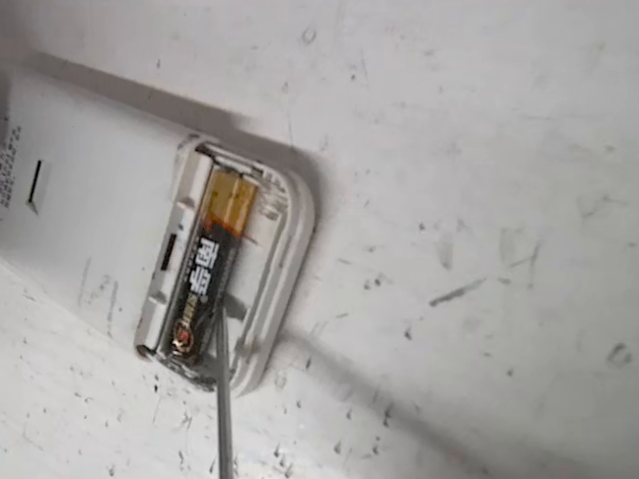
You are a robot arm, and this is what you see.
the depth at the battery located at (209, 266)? 0.155 metres.
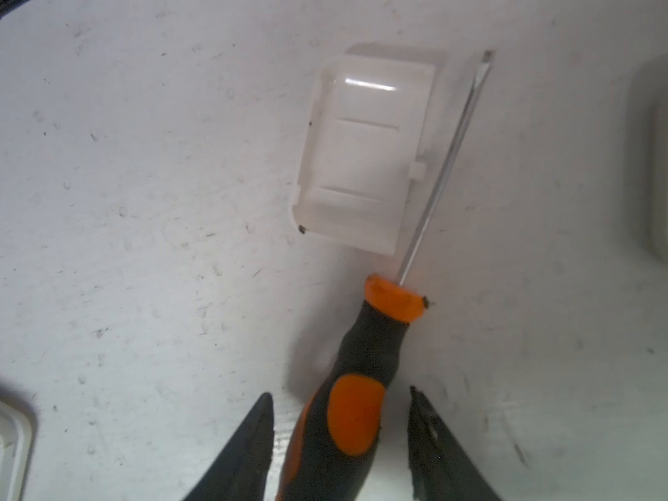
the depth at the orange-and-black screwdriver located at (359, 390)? 0.082 metres.
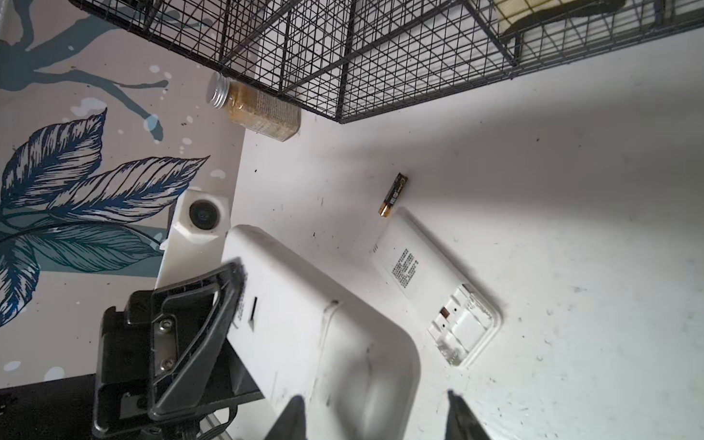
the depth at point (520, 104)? 0.238 metres.
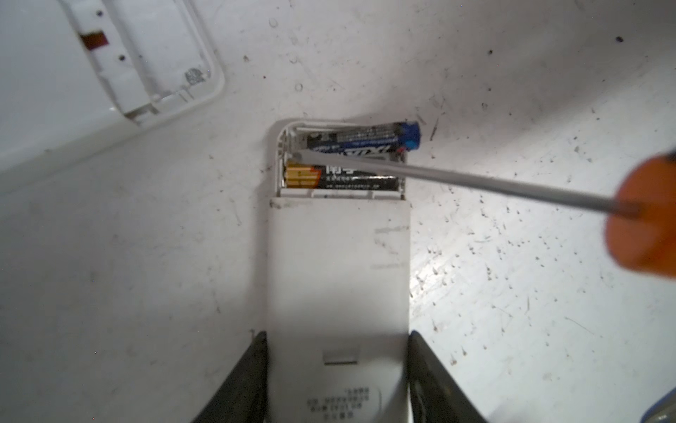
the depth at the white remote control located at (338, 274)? 0.086 metres.
